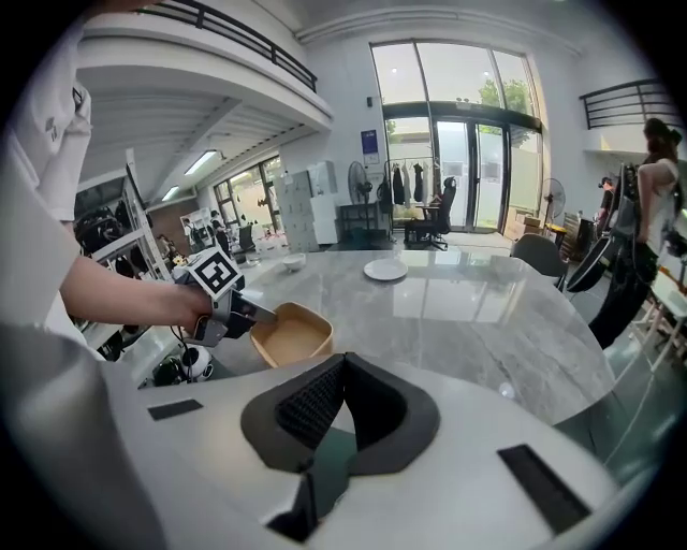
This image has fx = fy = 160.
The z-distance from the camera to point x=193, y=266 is 0.18 m.
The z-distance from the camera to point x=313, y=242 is 3.61 m.
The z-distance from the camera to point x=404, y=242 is 2.91 m.
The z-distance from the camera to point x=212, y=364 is 0.30 m.
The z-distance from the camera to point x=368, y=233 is 3.21 m.
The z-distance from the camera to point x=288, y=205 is 3.35 m.
